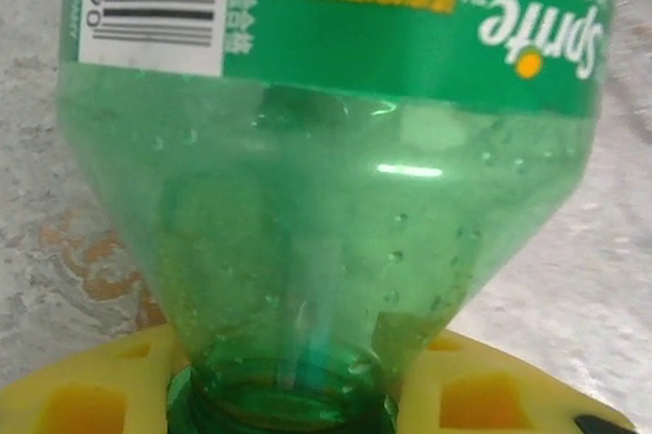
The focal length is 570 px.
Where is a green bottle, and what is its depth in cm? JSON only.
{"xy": [334, 85], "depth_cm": 5.0}
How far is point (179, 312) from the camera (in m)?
0.06
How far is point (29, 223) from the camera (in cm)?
10.0
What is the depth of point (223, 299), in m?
0.06
